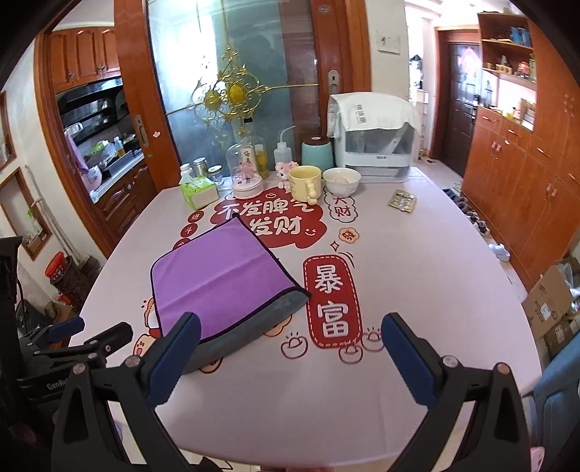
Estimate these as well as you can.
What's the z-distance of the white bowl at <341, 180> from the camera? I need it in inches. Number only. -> 24.9
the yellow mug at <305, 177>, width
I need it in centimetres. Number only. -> 8.6
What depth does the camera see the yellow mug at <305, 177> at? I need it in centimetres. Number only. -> 64.0
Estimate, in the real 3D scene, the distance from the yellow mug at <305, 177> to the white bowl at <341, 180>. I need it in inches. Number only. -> 4.3
